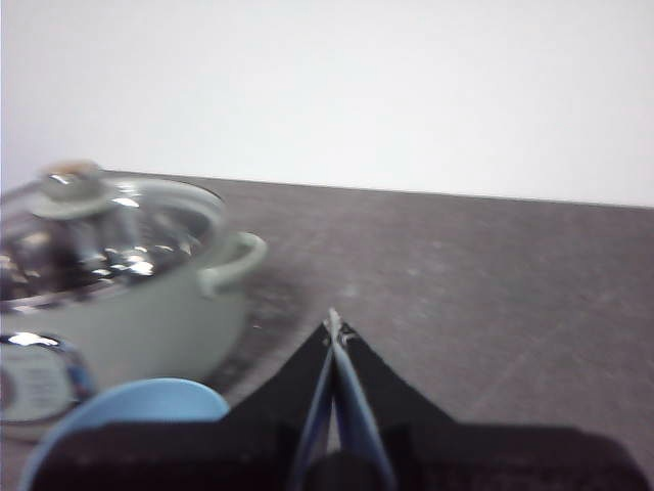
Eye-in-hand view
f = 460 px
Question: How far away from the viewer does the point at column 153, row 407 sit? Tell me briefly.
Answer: Close to 33.8 cm.

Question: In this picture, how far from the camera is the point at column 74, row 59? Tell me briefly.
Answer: Somewhere near 90.2 cm.

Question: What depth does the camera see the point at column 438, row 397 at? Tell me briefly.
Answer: 38.6 cm, roughly.

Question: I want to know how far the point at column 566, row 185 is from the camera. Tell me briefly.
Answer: 72.1 cm from the camera.

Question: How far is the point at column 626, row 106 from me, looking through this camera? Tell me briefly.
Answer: Depth: 64.3 cm.

